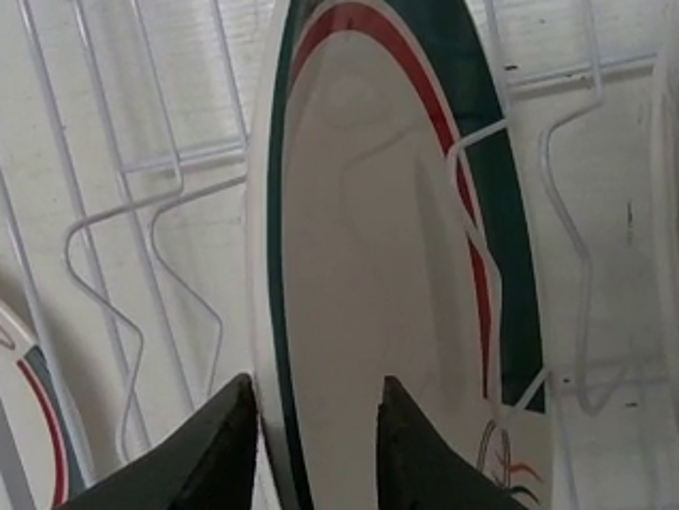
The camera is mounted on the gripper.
Query: Please identify which of the green-and-red-ringed plate at [372, 163] and the spot at [150, 242] is nearest the camera. Tell me briefly.
Result: It looks like the green-and-red-ringed plate at [372, 163] is nearer.
Query: Estimate the real-world distance between the spot at [312, 203] and the spot at [150, 242]. No need to be exact. Tell me briefly.
Result: Roughly 7 in.
Query: Camera distance of the spot at [129, 244]? No need to be exact. Tell me briefly.
Result: Its depth is about 14 in.
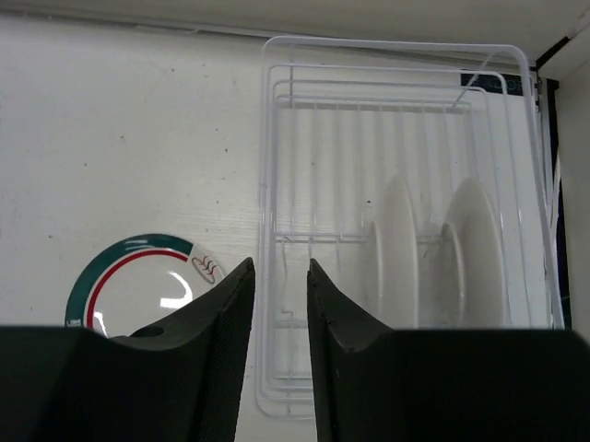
Query: Estimate the real-world distance between the spot at [349, 322] and the rack at [277, 137]. No need to be exact. Tell me briefly.
Result: Roughly 18 in.
Query: Camera distance of the spot at [199, 164]? No need to be exact. Tell me briefly.
Result: Its depth is about 19 in.
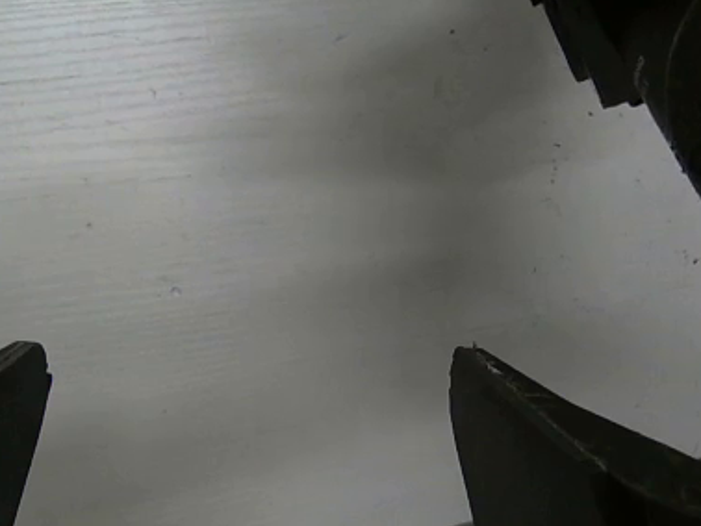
Query: Estimate the real-world distance between the spot at [266, 504] and the spot at [533, 317]. No need to be exact. Tell me briefly.
Result: Roughly 6 in.
Query: Camera distance of the spot at [217, 300]? No need to be exact. Tell me briefly.
Result: Its depth is about 12 in.
